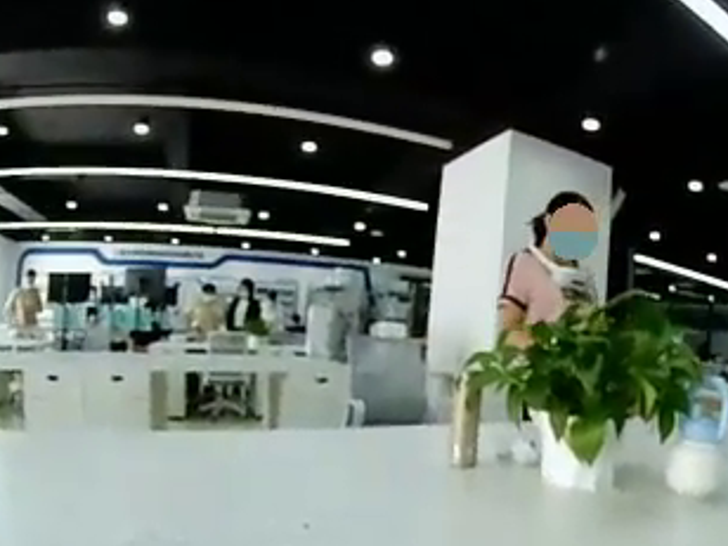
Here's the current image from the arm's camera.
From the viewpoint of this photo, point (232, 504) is 62 centimeters away.
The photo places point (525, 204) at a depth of 314 centimeters.
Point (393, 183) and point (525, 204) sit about 203 centimeters from each other.
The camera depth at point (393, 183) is 497 centimeters.
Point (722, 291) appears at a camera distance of 432 centimeters.
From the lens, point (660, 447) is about 99 centimeters away.
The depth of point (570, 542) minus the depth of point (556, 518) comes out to -8 centimeters.
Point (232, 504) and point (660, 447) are 98 centimeters apart.
